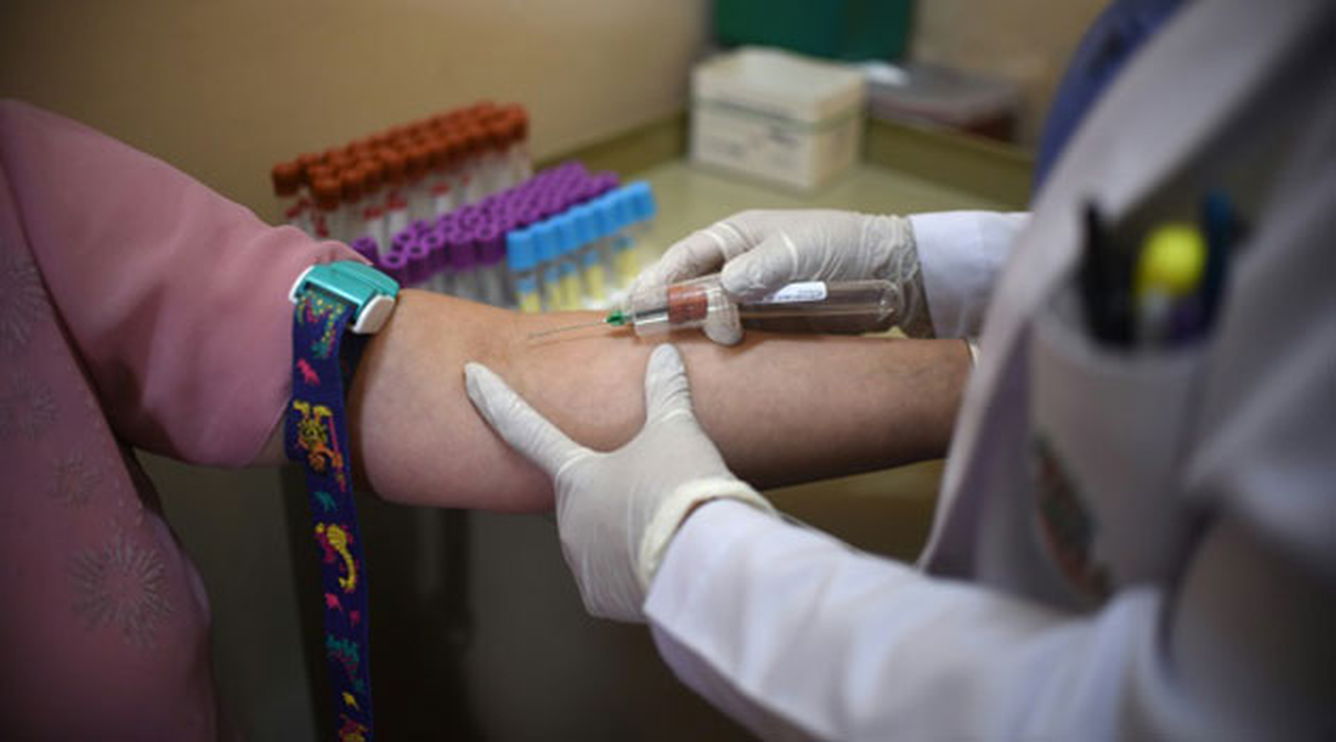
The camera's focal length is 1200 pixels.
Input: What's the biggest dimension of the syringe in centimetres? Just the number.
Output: 19
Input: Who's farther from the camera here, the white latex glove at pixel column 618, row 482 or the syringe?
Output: syringe
